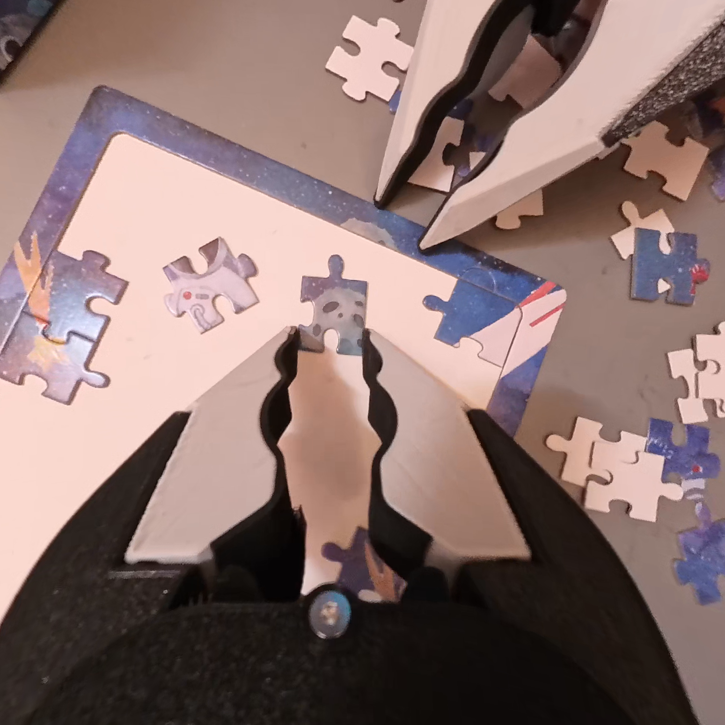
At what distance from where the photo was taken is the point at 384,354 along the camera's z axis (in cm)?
11.8

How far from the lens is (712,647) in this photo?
16.6cm

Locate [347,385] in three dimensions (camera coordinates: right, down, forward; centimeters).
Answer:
(-0.7, 1.0, 15.5)

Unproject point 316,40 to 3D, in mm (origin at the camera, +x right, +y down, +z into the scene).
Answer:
(-21, -139, 164)

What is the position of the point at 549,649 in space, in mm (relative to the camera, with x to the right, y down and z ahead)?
(24, 37, 50)

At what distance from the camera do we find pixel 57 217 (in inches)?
5.66

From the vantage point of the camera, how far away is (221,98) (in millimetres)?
157

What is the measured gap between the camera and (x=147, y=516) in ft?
0.213

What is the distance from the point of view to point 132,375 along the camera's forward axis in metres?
0.144

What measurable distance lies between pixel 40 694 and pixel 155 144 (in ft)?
0.580

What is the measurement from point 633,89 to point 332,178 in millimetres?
100

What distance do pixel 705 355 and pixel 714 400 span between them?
0.020 meters

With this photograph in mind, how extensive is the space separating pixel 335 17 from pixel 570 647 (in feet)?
0.735

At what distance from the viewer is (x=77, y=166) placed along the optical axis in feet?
0.480

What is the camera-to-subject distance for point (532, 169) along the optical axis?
4.86 inches

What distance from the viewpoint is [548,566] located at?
63mm

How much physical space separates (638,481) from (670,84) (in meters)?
0.139
